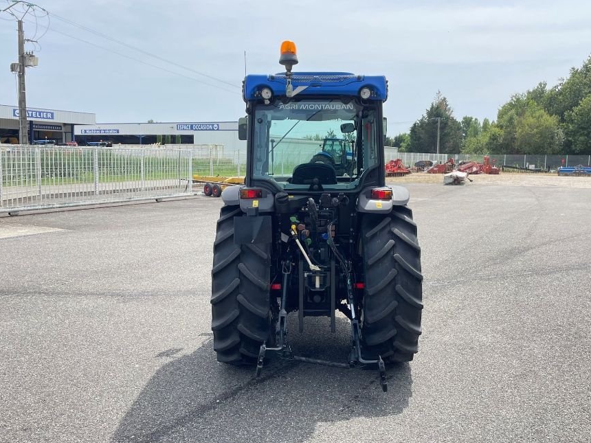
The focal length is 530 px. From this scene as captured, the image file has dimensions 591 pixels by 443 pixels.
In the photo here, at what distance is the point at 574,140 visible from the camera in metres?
64.8

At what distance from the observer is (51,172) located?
16.1 m

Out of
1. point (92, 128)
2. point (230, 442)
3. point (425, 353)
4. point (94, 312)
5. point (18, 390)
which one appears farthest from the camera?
point (92, 128)

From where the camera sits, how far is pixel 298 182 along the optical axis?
4749 millimetres

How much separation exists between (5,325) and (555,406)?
535 centimetres

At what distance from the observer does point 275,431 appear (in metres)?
3.52

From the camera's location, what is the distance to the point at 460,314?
6.22 m

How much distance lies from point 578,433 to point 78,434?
328 centimetres

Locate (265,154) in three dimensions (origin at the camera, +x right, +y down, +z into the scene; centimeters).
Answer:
(-27, -61, 479)

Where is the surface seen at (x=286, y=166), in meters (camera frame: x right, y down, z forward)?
(-0.08, -0.51, 4.88)

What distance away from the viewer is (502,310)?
6385 mm

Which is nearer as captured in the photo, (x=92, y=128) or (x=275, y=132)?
(x=275, y=132)

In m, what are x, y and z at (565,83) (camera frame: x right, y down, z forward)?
(38.09, -19.46, 72.78)

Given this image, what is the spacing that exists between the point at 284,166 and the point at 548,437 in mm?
2969

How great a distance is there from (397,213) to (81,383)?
2916mm

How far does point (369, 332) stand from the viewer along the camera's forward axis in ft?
13.9

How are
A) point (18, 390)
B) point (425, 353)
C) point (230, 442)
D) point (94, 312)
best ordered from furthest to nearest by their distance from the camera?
point (94, 312) → point (425, 353) → point (18, 390) → point (230, 442)

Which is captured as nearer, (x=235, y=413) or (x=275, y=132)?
(x=235, y=413)

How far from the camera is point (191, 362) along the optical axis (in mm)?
4741

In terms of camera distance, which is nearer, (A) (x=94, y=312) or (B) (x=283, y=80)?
(B) (x=283, y=80)

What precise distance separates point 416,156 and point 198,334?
61105mm

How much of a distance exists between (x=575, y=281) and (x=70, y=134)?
68342 mm

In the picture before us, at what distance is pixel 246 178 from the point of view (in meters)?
4.83
